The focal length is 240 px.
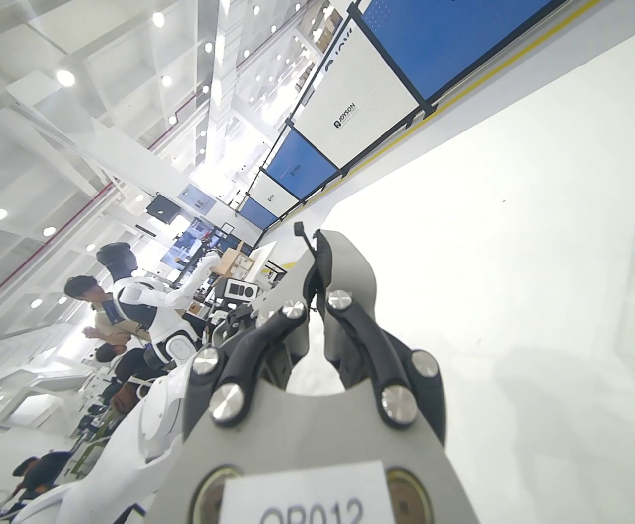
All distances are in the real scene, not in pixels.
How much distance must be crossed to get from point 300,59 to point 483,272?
8.388m

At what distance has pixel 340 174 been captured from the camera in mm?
3254

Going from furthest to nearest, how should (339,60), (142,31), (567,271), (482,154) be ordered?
(142,31) → (339,60) → (482,154) → (567,271)

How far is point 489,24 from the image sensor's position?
1549 mm

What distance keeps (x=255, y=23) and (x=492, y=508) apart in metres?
8.696

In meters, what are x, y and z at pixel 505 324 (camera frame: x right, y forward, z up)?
(0.169, 0.203, -0.067)

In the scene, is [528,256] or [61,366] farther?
[61,366]

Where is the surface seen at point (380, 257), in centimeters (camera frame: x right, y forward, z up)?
(11.0, 40.9, -1.1)

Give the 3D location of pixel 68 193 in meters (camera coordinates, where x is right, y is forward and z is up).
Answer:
(-6.171, 5.353, 1.422)

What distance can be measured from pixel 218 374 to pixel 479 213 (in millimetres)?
343

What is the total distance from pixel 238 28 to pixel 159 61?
2.119 m

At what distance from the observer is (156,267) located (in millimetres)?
5331

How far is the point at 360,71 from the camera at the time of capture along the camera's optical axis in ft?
6.820

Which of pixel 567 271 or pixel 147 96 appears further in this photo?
pixel 147 96

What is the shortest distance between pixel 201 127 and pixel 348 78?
601.5cm

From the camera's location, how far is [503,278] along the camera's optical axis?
22.8 cm

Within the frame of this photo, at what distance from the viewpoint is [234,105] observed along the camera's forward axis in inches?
244.52

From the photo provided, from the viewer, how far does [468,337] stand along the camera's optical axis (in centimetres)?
22.2

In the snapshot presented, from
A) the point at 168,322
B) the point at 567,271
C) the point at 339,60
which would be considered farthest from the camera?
the point at 339,60

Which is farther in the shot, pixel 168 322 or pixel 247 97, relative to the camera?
pixel 247 97

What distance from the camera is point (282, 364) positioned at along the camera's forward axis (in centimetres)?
8.2

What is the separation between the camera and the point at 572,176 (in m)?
0.230

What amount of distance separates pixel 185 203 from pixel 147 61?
3.409 meters
